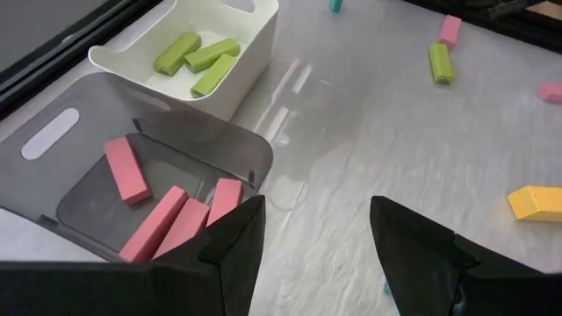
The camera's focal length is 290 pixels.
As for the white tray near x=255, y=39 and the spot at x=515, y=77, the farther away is the spot at x=515, y=77.
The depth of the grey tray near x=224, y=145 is 0.29 meters.
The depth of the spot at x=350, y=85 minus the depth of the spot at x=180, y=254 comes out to 0.34 meters.
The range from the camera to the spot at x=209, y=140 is 0.29 meters.
